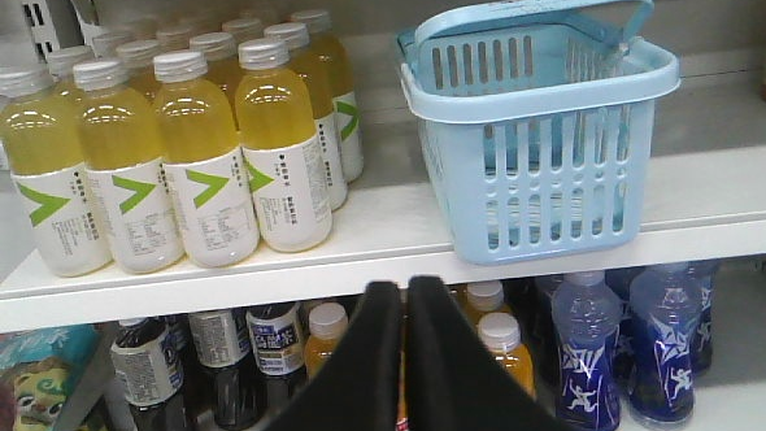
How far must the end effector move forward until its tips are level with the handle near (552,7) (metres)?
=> 0.343
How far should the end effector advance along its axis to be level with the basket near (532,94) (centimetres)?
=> 31.6
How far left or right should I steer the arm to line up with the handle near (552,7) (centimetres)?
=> 11.0 right
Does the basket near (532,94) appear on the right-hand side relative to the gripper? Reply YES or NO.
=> YES
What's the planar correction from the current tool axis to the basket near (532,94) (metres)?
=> 0.095 right and 0.044 down
